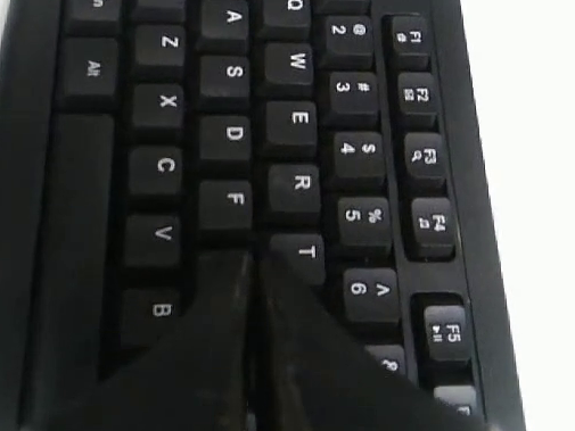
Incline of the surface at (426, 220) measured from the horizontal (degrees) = 3
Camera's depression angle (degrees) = 74
